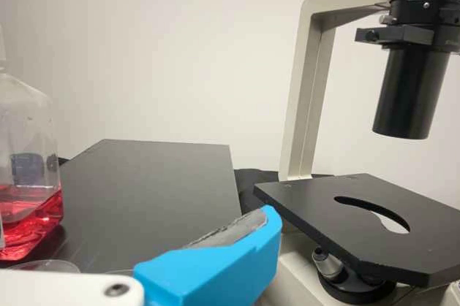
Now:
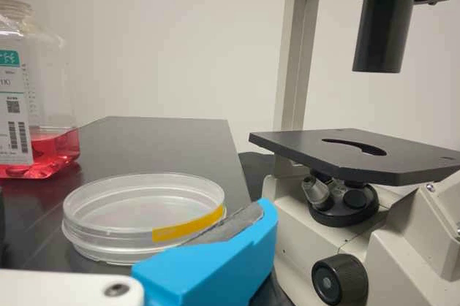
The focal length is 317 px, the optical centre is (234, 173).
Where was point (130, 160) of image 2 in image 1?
[119, 222]
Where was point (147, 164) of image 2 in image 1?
[138, 230]
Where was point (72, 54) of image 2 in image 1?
[72, 67]
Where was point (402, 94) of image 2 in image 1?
hidden
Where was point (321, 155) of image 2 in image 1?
[336, 234]
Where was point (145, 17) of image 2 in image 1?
[149, 31]
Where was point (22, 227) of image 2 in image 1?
out of view
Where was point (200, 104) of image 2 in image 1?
[203, 120]
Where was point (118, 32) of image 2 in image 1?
[121, 46]
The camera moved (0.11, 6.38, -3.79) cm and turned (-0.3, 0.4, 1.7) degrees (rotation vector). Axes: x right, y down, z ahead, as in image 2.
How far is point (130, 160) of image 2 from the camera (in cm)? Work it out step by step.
In image 1: (119, 222)
Lens distortion: small
Corrected for the turn = (119, 222) rotated by (0.3, -0.4, -1.7) degrees = (118, 224)
Shift in y = 224 - 160 = 64 px
Pixels from centre = 224 - 173 = 51 px
Depth = (focal length * move down - pixels from centre * move ahead) / shift = (317 * 6.38 - 51 * (-3.79)) / 64 = (2022.46 - (-193.29)) / 64 = 2215.75 / 64 = 34.6 cm
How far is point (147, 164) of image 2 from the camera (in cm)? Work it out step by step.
In image 1: (138, 230)
Lens distortion: small
Corrected for the turn = (138, 230) rotated by (0.3, -0.4, -1.7) degrees = (137, 231)
Shift in y = 231 - 164 = 67 px
Pixels from centre = 231 - 173 = 58 px
Depth = (focal length * move down - pixels from centre * move ahead) / shift = (317 * 6.38 - 58 * (-3.79)) / 67 = (2022.46 - (-219.82)) / 67 = 2242.28 / 67 = 33.5 cm
